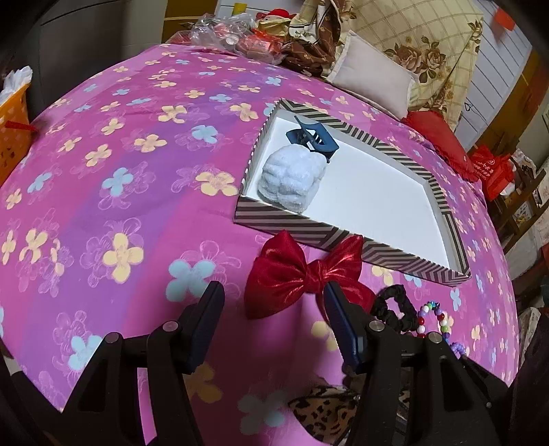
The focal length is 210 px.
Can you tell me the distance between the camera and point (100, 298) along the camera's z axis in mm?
115

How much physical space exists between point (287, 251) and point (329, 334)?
0.079 metres

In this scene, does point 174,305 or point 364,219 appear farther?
point 364,219

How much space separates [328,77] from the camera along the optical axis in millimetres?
696

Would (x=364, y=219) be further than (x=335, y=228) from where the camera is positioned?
Yes

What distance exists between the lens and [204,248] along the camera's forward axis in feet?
0.544

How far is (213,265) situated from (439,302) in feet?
0.924

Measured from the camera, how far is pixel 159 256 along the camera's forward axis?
15.1 centimetres

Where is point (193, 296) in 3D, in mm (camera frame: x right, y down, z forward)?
(-60, 49, 143)

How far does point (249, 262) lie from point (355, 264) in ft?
0.287

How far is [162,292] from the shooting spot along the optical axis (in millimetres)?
137

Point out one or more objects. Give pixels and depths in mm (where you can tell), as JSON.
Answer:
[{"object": "black scrunchie", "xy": [393, 307]}, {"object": "fluffy pale-blue scrunchie", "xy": [292, 180], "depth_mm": 177}, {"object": "red bow", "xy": [292, 274], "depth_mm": 154}, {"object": "leopard bow", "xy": [324, 412]}, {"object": "striped tray", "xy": [294, 225], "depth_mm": 169}, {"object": "orange basket", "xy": [13, 126]}]

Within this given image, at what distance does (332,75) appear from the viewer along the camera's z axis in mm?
693

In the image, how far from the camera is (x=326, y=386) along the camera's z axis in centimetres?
12.6

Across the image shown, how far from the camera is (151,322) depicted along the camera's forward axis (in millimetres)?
122

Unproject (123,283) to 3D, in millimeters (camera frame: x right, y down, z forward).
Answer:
(-117, 41, 129)

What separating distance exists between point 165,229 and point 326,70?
0.919m

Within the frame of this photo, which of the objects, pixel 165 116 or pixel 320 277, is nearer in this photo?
pixel 320 277
